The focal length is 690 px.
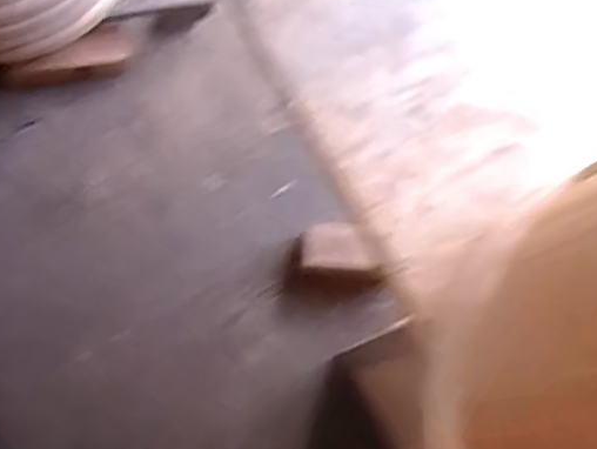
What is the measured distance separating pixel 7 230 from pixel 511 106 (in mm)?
1059

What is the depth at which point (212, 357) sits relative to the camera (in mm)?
1434

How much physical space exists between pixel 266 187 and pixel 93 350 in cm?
50.2

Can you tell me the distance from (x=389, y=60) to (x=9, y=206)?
0.97 meters

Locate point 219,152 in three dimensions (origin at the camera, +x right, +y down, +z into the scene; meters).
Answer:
(-0.180, -0.164, 1.552)

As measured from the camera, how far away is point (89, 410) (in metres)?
1.39

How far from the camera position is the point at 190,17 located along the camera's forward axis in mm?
1600

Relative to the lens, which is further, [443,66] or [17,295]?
[17,295]

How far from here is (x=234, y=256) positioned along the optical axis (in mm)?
1500

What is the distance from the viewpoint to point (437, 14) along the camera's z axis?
0.85 m

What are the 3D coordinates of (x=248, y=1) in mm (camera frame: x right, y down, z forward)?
(-57, -259, 781)

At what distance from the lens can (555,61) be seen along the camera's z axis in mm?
877

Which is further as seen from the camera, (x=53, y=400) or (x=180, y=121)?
(x=180, y=121)

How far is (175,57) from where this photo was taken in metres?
1.59

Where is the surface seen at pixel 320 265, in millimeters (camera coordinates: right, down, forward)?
(42, 82, 1491)

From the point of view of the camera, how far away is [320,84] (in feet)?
2.53

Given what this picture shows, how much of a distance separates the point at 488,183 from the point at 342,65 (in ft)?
0.68

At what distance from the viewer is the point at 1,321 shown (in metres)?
1.41

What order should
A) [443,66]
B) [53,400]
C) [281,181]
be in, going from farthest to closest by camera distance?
[281,181] → [53,400] → [443,66]

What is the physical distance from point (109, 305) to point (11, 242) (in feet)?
0.81

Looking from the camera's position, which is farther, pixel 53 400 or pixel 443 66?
pixel 53 400

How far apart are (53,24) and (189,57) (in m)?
0.36

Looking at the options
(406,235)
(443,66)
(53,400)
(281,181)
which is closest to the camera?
(406,235)
